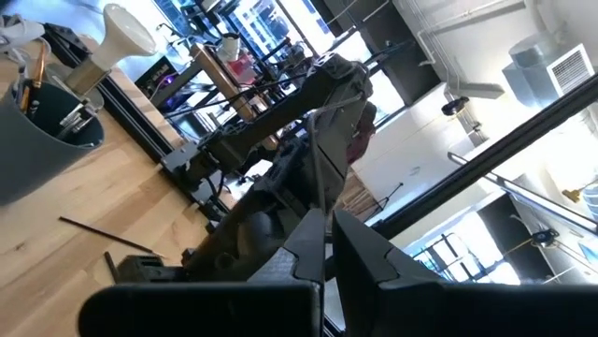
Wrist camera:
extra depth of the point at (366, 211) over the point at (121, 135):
4177 mm.
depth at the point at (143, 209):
505 mm.
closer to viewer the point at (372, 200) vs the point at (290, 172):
The point at (290, 172).
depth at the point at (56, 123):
325 mm.
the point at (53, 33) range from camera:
557 mm.
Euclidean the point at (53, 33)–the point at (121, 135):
219 mm.
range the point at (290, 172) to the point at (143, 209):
330 mm.
